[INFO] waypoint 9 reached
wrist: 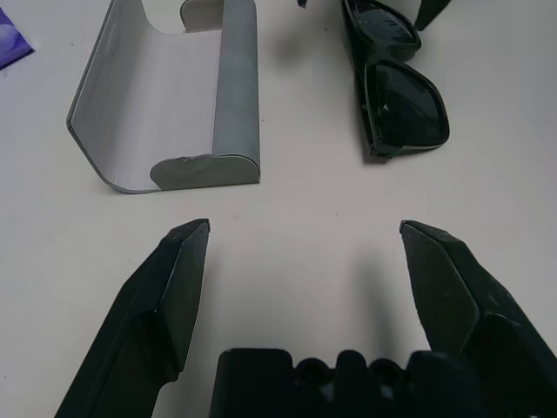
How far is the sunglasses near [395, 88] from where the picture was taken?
19.7 centimeters
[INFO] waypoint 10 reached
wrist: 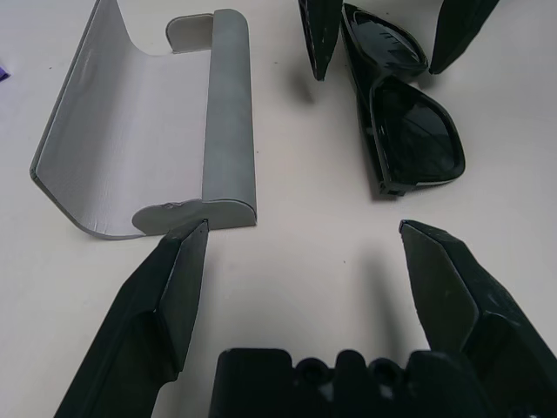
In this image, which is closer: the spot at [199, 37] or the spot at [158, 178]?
The spot at [158, 178]
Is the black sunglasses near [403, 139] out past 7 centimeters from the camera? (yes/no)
Yes
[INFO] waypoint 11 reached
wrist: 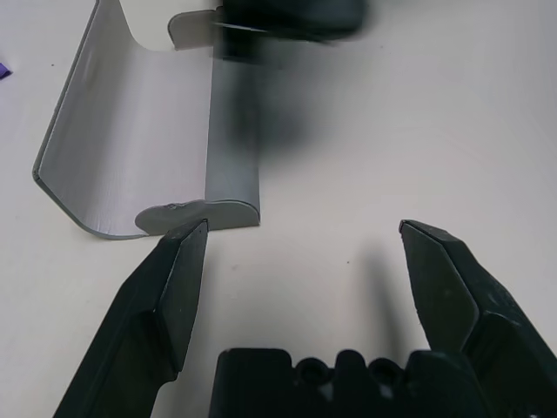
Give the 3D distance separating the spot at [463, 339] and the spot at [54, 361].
15.6 centimeters
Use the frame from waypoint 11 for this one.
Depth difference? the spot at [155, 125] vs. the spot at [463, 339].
12.8 centimeters
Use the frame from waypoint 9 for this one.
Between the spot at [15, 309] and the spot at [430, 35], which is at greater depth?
The spot at [430, 35]
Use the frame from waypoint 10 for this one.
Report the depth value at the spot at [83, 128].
16.7 centimeters
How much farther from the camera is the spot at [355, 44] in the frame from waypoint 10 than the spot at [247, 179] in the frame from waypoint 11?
4.2 centimeters
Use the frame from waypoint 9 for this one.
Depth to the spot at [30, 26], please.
29.3 centimeters
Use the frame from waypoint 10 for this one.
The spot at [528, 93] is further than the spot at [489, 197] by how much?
3.3 centimeters
